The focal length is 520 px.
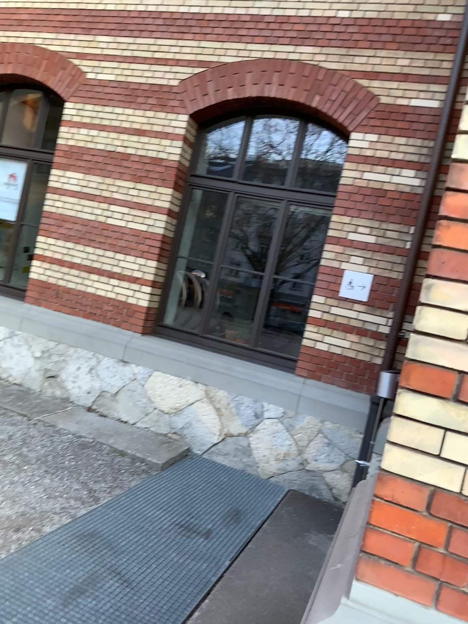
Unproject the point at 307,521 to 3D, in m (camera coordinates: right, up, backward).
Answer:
(0.56, -1.63, -3.91)

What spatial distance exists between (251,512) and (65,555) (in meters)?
1.53

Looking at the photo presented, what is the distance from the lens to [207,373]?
4.96 m

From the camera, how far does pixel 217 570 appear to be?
304cm

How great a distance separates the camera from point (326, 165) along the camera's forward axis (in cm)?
491

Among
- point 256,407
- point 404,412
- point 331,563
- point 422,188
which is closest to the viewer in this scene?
point 404,412

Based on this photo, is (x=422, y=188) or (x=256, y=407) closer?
(x=422, y=188)

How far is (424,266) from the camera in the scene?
14.6ft

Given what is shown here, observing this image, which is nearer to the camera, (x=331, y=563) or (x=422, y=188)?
(x=331, y=563)

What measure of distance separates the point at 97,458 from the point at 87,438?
0.37 metres

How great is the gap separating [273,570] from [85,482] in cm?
155

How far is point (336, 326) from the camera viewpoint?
189 inches

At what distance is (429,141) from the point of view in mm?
4590

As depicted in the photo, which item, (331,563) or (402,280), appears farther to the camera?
(402,280)

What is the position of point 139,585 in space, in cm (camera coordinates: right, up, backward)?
(-50, -148, -274)

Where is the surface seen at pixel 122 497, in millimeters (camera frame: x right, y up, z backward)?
(-806, -1390, -3748)

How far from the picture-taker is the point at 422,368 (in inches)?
50.0

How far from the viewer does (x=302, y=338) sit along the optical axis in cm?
489

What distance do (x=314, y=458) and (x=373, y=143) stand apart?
2.93 metres

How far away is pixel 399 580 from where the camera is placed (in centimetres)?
125

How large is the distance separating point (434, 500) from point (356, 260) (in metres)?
3.70

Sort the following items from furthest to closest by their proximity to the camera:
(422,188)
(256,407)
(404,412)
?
1. (256,407)
2. (422,188)
3. (404,412)

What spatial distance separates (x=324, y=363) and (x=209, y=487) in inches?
59.8
